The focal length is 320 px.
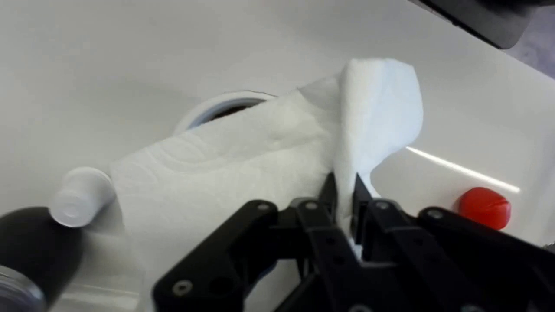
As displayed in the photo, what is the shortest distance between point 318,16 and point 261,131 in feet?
0.70

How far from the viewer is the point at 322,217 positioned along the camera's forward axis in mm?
116

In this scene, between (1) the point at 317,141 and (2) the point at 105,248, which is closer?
(1) the point at 317,141

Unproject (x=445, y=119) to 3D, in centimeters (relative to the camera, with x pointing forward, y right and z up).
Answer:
(39.7, 20.7, 4.7)

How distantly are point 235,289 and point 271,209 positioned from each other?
42 millimetres

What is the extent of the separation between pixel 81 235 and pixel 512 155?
0.55m

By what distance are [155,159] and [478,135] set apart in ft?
1.34

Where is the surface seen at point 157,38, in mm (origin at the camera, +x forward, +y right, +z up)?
(309, -118, 116)

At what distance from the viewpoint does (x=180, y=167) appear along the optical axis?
0.17 m

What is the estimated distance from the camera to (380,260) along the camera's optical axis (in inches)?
4.43

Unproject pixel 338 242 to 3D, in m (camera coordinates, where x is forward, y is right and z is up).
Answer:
(0.094, 0.018, -0.025)

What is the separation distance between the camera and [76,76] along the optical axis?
0.31m

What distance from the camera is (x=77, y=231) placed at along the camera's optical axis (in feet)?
1.12

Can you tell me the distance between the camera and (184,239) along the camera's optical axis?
0.549 feet

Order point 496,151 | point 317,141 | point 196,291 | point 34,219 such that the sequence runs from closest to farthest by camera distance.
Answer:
1. point 196,291
2. point 317,141
3. point 34,219
4. point 496,151

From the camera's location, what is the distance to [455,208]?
1.449 feet

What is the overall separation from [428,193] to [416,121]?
11.35 inches

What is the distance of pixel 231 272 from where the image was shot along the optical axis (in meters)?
0.09

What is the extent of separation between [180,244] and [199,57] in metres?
0.21

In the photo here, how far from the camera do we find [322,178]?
16.7 centimetres

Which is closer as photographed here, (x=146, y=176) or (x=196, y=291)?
(x=196, y=291)

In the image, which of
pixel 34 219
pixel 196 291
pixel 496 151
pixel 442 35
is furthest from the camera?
pixel 496 151

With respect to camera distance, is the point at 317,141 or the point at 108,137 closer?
the point at 317,141
